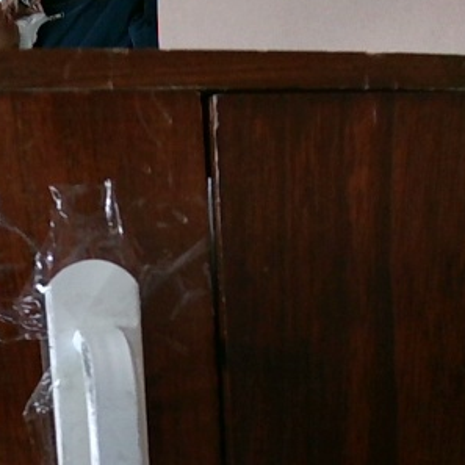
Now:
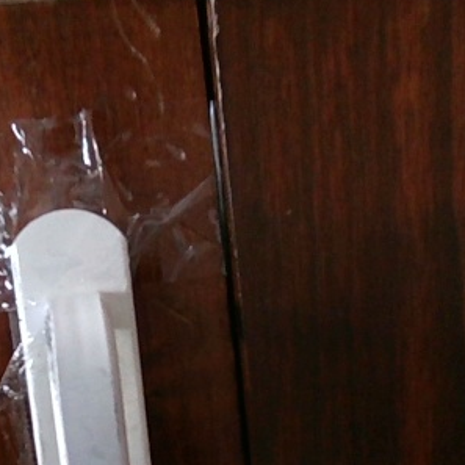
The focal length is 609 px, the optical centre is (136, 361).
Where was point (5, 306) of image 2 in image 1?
[38, 334]
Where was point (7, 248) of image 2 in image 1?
[42, 288]
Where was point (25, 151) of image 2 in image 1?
[60, 210]
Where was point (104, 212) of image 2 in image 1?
[121, 262]
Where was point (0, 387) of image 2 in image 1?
[30, 401]
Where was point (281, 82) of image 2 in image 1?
[264, 167]
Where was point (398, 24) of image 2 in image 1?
[354, 128]
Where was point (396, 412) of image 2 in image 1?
[341, 428]
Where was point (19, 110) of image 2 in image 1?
[57, 177]
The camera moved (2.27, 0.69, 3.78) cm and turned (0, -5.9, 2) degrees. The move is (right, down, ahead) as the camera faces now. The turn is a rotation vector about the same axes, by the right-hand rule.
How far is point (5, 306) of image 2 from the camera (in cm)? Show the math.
Same point in image 1: (38, 334)
Lens distortion: small
Without the rotation = (38, 334) rotated by (0, 5.9, -2) degrees = (101, 337)
Shift in x = 101 - 5 = 96 px
Pixels from centre = 101 - 136 = -35 px
Depth = (focal length · move right - pixels from centre · move ahead) / shift = (609 · 2.27 - (-35) · 3.78) / 96 = (1382.43 - (-132.3)) / 96 = 1514.73 / 96 = 15.8 cm
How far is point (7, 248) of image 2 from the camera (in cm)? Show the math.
Same point in image 1: (42, 288)
Lens distortion: small
Without the rotation = (42, 288) rotated by (0, 5.9, -2) degrees = (103, 291)
Shift in x = 103 - 7 = 96 px
Pixels from centre = 103 - 136 = -33 px
Depth = (focal length · move right - pixels from centre · move ahead) / shift = (609 · 2.27 - (-33) · 3.78) / 96 = (1382.43 - (-124.74)) / 96 = 1507.17 / 96 = 15.7 cm
